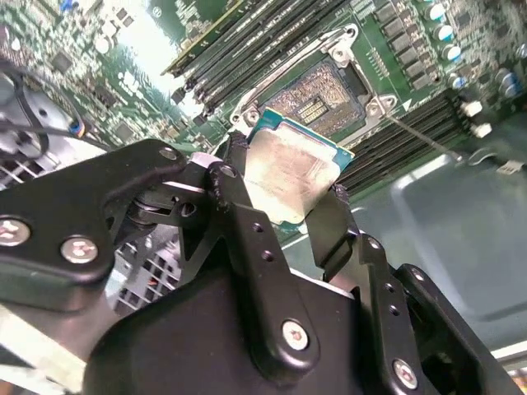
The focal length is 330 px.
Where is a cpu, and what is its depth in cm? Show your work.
Location: (293, 177)
Edges: (246, 149), (323, 194)
Size in the image = √((323 - 246)² + (194 - 149)²) = 89 px
Real size ≈ 4.1 cm
Distance from the camera = focal length × real size / size in the image = 330 × 4.1 / 89 = 15.2 cm
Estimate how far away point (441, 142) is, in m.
0.242
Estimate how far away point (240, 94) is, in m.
0.227
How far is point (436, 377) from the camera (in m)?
0.090
